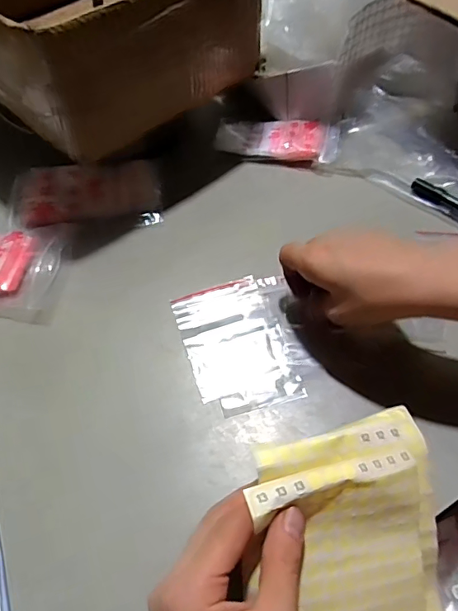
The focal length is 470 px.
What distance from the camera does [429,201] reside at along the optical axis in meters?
0.49

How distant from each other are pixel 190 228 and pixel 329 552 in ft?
1.07

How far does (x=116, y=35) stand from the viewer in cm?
38.7

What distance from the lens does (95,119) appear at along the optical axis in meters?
0.42

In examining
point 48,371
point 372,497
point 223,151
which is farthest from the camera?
point 223,151

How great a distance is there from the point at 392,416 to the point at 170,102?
1.164ft

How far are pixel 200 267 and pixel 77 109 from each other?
0.18 m

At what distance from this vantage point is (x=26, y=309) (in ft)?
1.42

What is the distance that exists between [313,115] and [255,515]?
456 mm

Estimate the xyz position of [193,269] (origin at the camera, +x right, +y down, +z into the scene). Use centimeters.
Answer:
(-3.5, -3.5, 46.6)

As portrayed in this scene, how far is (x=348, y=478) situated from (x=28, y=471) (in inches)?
9.51

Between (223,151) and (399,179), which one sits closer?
(399,179)

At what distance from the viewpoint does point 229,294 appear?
0.44m

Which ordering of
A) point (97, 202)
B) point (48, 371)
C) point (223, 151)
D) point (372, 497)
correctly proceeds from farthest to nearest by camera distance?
point (223, 151)
point (97, 202)
point (48, 371)
point (372, 497)

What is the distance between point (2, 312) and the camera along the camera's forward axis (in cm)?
43.5

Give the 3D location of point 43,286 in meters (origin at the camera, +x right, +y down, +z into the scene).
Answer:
(-0.177, -0.018, 0.450)

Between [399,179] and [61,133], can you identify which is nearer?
[61,133]

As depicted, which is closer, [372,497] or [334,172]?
[372,497]

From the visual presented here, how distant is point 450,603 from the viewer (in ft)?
1.27

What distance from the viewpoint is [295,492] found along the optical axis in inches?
10.76

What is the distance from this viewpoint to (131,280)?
1.503 ft

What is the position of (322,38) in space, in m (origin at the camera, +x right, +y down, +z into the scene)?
(0.097, -0.279, 0.498)

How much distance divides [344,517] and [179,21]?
1.369 feet
